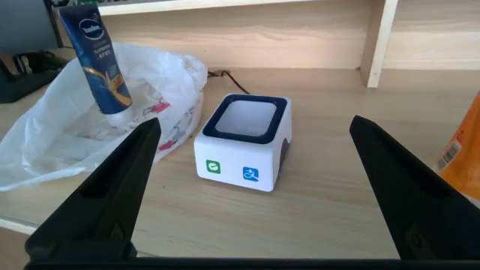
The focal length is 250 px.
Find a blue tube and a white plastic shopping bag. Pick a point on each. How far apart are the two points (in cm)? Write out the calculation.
Blue tube: pixel (98, 64), depth ≈ 38.9 cm
White plastic shopping bag: pixel (37, 135), depth ≈ 36.4 cm
Gap in the image plane ≈ 13.6 cm
Depth gap = 38.9 − 36.4 = 2.5 cm
Total distance = √(gap in the image plane² + depth gap²) = √(13.6² + 2.5²) = 13.8 cm
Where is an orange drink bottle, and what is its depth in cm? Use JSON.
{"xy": [464, 150], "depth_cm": 22.6}
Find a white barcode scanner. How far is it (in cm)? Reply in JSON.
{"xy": [244, 150], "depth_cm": 26.5}
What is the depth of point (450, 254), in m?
0.066
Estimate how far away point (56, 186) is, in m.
0.336
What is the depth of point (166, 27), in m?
0.634
